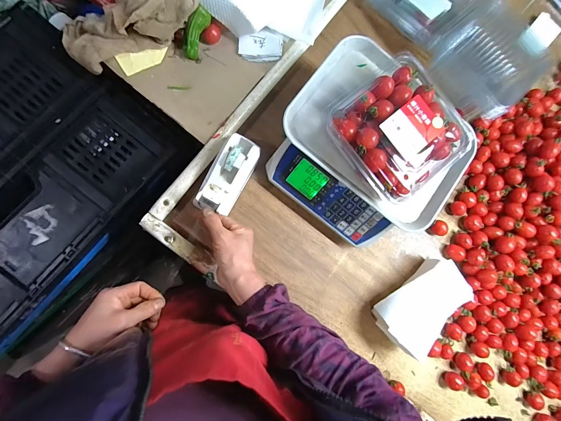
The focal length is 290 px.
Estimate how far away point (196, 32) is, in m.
0.488
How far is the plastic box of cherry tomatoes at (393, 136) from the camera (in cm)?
41.9
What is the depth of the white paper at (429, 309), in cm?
51.6
